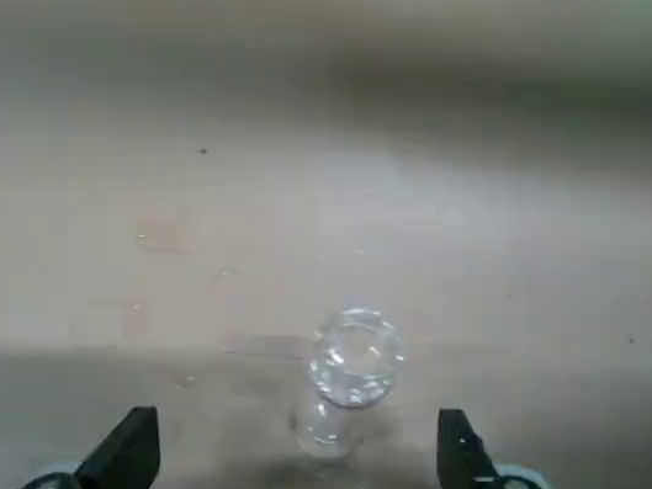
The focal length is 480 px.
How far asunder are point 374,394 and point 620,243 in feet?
0.609

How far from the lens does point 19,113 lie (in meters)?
0.259

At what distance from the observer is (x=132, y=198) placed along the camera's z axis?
0.769ft

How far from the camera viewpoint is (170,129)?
264 mm

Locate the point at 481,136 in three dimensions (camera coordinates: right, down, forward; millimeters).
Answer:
(93, -65, 289)

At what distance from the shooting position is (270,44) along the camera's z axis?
0.318 metres

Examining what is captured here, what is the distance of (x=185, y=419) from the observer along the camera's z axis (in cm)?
17.8

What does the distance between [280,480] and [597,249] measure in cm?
19.5

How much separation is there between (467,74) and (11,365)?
0.305 metres

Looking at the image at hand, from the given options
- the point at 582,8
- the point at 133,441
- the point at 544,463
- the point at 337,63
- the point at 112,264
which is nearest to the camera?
the point at 133,441

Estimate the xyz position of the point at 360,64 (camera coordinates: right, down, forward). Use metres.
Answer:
(0.023, -0.118, 0.316)

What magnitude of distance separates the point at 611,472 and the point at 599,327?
65mm

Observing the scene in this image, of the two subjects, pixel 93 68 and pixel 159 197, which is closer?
pixel 159 197

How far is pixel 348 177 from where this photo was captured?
0.257 metres

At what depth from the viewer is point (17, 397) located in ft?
0.577

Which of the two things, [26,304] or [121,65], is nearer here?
[26,304]

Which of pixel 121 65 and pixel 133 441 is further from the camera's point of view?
pixel 121 65

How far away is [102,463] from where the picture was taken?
0.107m

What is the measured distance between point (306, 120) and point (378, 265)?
0.342ft

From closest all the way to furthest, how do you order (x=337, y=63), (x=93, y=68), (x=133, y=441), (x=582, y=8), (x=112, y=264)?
(x=133, y=441) → (x=112, y=264) → (x=93, y=68) → (x=337, y=63) → (x=582, y=8)

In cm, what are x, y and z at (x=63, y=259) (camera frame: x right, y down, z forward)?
(-11.7, 0.7, 21.1)

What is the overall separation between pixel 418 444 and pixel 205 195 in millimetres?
152

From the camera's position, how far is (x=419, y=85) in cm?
31.1
